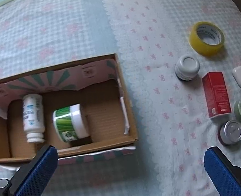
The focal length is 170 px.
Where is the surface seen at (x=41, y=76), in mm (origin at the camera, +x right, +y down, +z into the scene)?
(-160, -44, 326)

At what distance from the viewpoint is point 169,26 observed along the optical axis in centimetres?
45.1

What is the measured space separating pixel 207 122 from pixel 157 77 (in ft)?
0.525

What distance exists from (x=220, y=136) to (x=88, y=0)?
1.792ft

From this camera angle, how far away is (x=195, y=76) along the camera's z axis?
0.397 meters

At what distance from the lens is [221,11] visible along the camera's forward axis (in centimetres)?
47.3

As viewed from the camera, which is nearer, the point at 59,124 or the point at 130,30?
the point at 59,124

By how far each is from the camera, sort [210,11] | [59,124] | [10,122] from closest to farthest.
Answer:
[59,124], [10,122], [210,11]

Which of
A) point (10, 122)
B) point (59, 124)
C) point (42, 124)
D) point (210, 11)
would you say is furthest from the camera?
point (210, 11)

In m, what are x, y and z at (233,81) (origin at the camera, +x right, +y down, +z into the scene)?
(0.296, -0.045, 0.388)

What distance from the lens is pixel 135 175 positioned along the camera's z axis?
32.8 centimetres

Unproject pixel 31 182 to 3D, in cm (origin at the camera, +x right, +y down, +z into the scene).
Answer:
(-4.8, 4.5, 7.7)

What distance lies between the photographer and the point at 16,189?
2.55 inches

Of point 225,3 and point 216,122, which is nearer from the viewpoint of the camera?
point 216,122

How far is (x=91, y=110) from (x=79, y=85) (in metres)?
0.062

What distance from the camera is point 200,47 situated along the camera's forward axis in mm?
401

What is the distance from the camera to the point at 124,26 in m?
0.454

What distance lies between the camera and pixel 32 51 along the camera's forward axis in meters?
0.441

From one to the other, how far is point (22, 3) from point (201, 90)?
68.8cm

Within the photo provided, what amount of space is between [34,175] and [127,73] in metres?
0.348

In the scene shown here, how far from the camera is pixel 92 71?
0.348m

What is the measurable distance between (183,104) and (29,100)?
0.343 metres

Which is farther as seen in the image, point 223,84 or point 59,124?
point 223,84
